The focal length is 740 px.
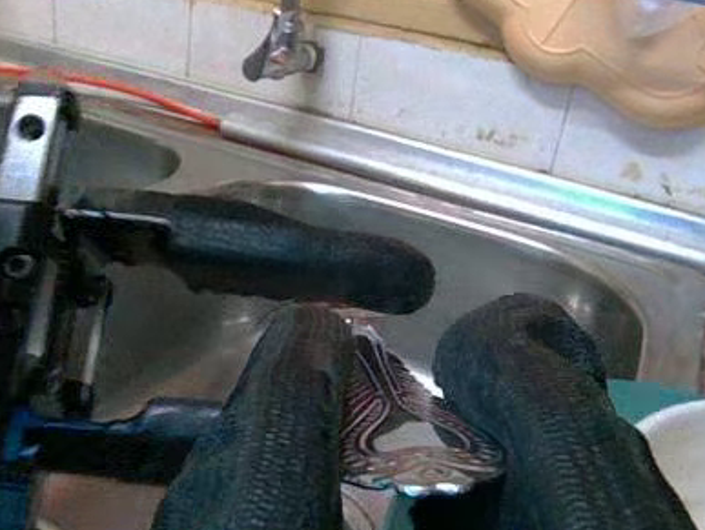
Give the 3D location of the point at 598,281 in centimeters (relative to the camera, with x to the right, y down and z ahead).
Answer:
(16.6, 1.1, 49.7)

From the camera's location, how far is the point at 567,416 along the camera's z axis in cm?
7.0

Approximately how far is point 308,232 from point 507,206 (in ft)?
1.450

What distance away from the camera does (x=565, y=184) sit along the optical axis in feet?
1.939

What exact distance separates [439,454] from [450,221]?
485mm

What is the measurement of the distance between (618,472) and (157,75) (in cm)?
76.9

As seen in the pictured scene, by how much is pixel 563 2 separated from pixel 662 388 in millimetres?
346

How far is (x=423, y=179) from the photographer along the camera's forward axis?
2.022ft

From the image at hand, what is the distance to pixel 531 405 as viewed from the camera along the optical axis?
0.073 meters

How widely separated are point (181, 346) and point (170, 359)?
1.4 centimetres

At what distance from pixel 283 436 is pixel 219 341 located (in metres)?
0.550

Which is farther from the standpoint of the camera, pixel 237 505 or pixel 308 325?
pixel 308 325

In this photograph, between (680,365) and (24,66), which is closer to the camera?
(680,365)

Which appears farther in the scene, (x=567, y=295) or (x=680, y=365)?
(x=567, y=295)

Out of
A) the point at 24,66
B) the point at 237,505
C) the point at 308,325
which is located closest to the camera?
the point at 237,505

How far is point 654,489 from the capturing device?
0.064 m

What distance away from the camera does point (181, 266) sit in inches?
6.54

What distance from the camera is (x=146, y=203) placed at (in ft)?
0.536

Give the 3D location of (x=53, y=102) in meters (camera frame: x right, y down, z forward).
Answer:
(-0.064, -0.035, 0.155)

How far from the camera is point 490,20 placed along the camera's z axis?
0.590 meters

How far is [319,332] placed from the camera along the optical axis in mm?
90

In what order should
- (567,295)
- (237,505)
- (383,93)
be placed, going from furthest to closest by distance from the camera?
(383,93), (567,295), (237,505)

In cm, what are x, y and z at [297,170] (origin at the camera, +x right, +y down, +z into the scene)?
(-4.7, -8.1, 62.4)
